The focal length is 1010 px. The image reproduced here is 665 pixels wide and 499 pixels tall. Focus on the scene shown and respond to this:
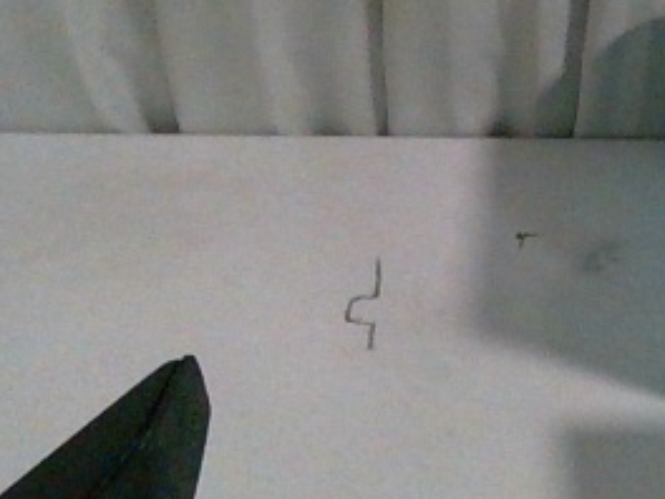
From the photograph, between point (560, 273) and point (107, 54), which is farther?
point (107, 54)

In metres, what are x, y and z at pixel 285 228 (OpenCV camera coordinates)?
(-0.025, -0.013, 0.580)

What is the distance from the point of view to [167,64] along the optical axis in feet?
2.062

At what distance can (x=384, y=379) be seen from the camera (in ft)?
1.572

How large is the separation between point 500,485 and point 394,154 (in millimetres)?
266

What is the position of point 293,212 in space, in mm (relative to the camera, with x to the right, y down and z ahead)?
(-21, -22, 591)

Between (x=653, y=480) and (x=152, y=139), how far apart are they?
0.392 metres

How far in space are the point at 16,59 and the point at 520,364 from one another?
360 millimetres

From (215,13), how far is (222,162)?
9.3 centimetres

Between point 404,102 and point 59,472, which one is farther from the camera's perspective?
point 404,102

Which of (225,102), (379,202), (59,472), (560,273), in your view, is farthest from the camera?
(225,102)

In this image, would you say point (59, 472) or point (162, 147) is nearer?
point (59, 472)

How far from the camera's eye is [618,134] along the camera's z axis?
24.52 inches

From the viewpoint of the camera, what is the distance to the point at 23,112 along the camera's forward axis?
2.170 ft

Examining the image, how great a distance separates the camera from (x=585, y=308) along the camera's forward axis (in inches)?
19.77

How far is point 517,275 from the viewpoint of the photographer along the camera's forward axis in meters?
0.527

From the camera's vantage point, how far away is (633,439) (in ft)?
1.419

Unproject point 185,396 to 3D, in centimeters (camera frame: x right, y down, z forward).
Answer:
(-1.4, 1.4, 10.0)

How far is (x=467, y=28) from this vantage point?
0.588 meters

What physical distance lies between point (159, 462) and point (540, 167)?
53.7cm

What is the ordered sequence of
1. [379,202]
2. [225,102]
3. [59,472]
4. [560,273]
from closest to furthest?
[59,472] → [560,273] → [379,202] → [225,102]

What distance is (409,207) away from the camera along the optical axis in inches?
23.07

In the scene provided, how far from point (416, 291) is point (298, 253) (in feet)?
0.239
